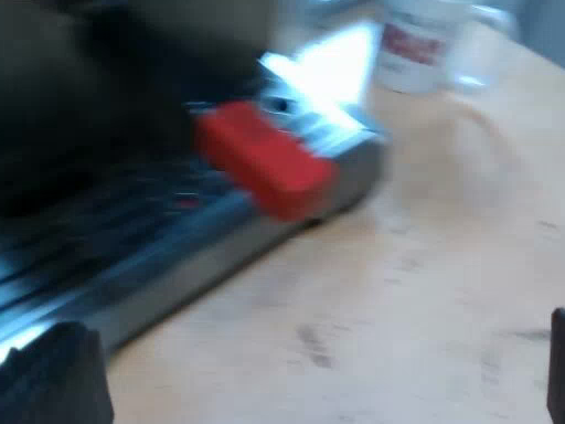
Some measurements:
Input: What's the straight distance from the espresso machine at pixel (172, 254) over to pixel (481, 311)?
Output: about 205 millimeters
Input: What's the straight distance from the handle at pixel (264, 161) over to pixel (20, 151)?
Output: about 239 millimeters
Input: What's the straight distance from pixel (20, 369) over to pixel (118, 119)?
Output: about 358 millimeters
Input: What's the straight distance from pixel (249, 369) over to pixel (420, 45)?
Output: about 331 millimeters
